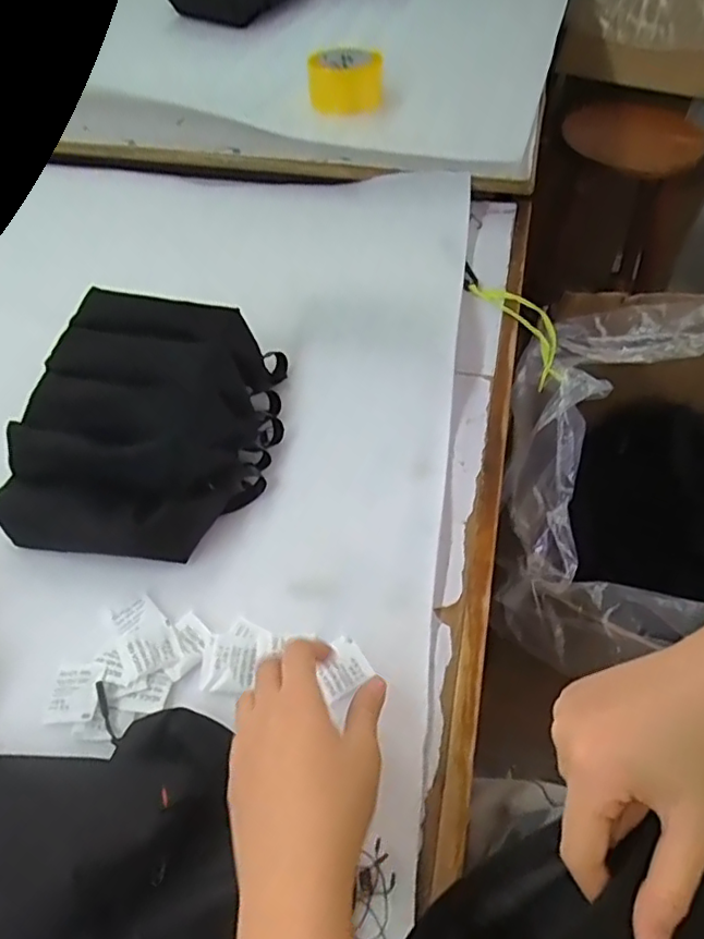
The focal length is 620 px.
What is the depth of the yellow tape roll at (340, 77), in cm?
89.2
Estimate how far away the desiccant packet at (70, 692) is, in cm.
43.7
